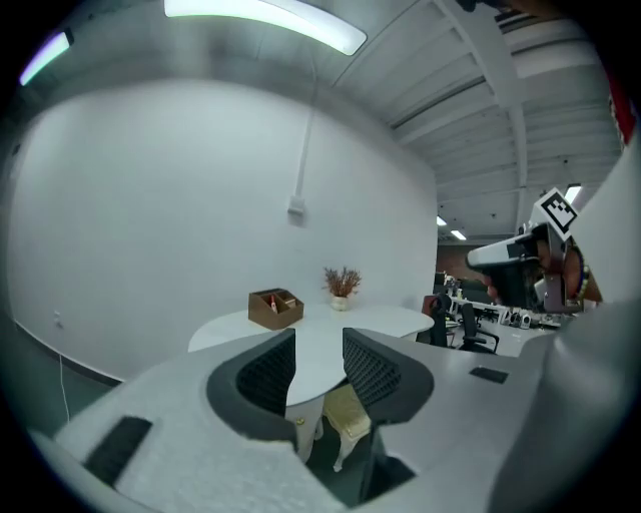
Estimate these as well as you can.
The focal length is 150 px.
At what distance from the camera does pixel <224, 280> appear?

718 mm

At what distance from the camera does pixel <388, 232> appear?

1267 mm

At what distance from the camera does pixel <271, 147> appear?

802 mm

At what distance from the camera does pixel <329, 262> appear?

1000 mm

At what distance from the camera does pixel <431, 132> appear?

1270 mm

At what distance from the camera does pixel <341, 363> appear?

385 mm

